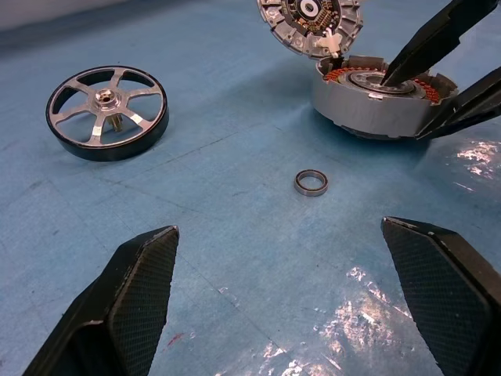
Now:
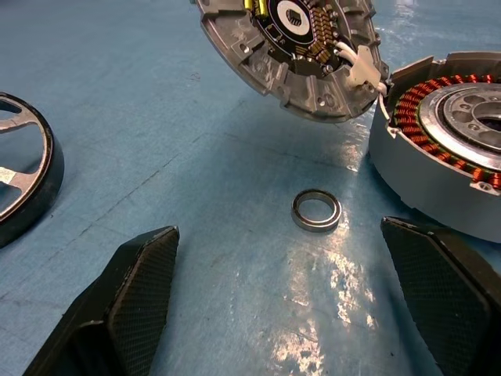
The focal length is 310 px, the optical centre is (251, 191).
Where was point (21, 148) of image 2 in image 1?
[146, 109]
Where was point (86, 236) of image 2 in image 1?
[168, 164]
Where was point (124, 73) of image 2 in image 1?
[222, 74]
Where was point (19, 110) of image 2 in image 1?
[152, 84]
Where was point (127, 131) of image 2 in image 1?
[211, 112]
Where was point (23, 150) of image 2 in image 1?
[147, 110]
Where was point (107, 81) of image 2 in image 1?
[209, 78]
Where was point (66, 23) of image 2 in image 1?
[195, 33]
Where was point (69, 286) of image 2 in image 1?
[152, 186]
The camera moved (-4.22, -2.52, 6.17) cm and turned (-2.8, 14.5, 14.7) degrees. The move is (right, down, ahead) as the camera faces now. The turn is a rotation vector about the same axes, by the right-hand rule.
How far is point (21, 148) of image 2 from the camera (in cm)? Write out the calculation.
Match in image 1: (146, 109)
Lens distortion: small
Without the rotation = (146, 109) rotated by (2.8, -14.5, -14.7) degrees = (23, 125)
Shift in y = 125 − 148 = -23 px
Pixels from centre = 125 − 191 = -66 px
Depth = (focal length × move down − pixels from centre × move ahead) ÷ shift = (310 × (-2.52) − (-66) × 6.17) ÷ (-23) = (-781.2 − (-407.22)) ÷ (-23) = -373.98 ÷ (-23) = 16.3 cm
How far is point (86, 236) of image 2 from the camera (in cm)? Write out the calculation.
Match in image 1: (168, 164)
Lens distortion: small
Without the rotation = (168, 164) rotated by (2.8, -14.5, -14.7) degrees = (69, 180)
Shift in y = 180 − 236 = -56 px
Pixels from centre = 180 − 191 = -11 px
Depth = (focal length × move down − pixels from centre × move ahead) ÷ shift = (310 × (-2.52) − (-11) × 6.17) ÷ (-56) = (-781.2 − (-67.87)) ÷ (-56) = -713.33 ÷ (-56) = 12.7 cm
